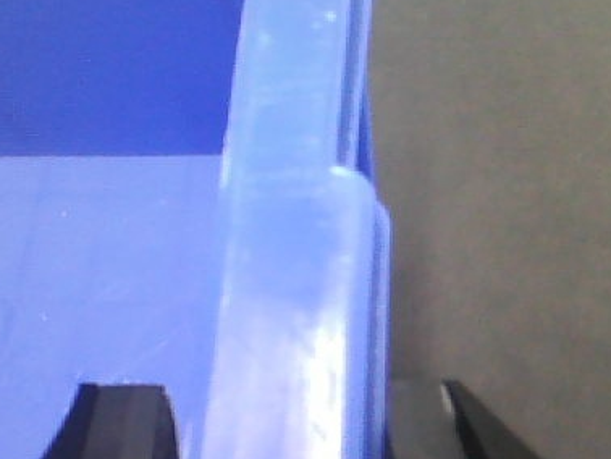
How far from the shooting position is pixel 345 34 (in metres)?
0.118

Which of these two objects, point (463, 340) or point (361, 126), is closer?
point (361, 126)

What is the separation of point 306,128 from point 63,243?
21.6cm

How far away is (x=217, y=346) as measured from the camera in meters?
0.099

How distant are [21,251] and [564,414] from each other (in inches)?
13.12

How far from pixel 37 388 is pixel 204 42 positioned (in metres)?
0.134

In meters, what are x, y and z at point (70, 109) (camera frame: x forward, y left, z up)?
(0.282, 0.084, 0.043)

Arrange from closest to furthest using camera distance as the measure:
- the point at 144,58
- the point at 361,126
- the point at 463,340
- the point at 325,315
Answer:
the point at 325,315, the point at 361,126, the point at 144,58, the point at 463,340

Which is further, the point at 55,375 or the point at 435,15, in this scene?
the point at 435,15

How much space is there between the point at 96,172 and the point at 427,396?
24.0 centimetres

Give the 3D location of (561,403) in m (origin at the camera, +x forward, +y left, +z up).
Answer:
(0.489, -0.152, -0.103)

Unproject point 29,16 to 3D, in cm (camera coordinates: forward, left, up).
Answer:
(24.6, 8.7, 6.7)

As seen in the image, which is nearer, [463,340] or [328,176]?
[328,176]

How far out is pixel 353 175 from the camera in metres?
0.111

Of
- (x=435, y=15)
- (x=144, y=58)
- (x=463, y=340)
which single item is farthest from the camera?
(x=435, y=15)

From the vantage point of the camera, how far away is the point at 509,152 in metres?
0.598

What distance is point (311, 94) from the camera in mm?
114

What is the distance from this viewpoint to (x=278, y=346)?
99 millimetres

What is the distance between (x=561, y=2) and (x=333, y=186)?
646 mm

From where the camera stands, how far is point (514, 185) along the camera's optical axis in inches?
22.86

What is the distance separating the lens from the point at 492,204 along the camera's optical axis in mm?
573

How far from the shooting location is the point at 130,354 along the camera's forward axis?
0.282 meters

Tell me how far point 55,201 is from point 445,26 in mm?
452
